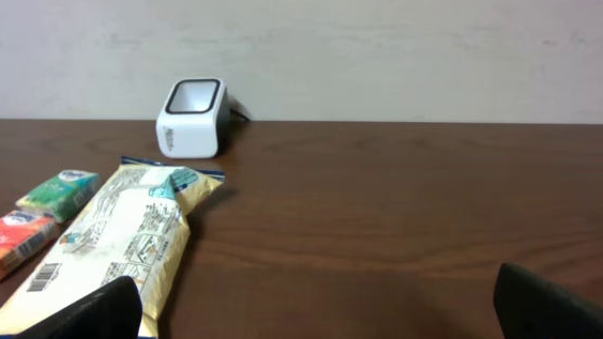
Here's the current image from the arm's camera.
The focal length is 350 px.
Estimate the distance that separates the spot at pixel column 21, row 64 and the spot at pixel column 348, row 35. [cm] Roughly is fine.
58
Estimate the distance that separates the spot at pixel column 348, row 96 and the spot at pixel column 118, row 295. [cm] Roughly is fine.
54
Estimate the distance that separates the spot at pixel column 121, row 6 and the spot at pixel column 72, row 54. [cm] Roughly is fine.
13
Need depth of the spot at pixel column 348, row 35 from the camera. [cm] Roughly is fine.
53
